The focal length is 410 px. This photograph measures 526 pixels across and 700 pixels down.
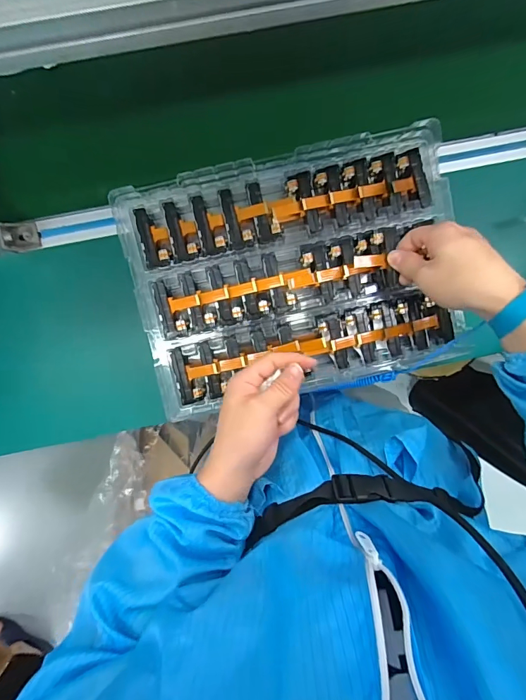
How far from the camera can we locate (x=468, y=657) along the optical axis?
20.2 cm

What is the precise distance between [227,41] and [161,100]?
0.499 ft

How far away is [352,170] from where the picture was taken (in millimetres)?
466

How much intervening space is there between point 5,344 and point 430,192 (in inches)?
28.37

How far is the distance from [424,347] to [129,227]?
1.243 feet

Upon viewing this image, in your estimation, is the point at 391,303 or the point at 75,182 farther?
the point at 75,182

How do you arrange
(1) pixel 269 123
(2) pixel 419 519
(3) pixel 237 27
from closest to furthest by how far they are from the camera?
1. (3) pixel 237 27
2. (2) pixel 419 519
3. (1) pixel 269 123

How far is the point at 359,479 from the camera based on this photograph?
1.304ft

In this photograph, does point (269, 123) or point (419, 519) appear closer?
point (419, 519)

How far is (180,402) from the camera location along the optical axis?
49.6 cm

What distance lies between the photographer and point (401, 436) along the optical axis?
1.391 ft

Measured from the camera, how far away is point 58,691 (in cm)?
31.6

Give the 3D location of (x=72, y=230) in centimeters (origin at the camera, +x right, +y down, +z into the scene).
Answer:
(-30.5, -19.1, 65.1)

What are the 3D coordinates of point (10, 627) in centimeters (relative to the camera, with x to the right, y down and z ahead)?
(-96.7, 106.2, 155.9)

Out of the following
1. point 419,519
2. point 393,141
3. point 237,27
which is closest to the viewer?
point 237,27

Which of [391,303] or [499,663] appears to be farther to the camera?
[391,303]

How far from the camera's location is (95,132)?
70.9 centimetres

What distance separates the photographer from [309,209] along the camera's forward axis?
46.9 cm

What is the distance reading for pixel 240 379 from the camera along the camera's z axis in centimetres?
42.1

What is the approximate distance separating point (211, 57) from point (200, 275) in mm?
505

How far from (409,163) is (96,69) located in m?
0.53

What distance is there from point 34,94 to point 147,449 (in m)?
0.77

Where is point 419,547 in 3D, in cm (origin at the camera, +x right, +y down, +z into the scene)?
(10.7, 13.5, 27.9)
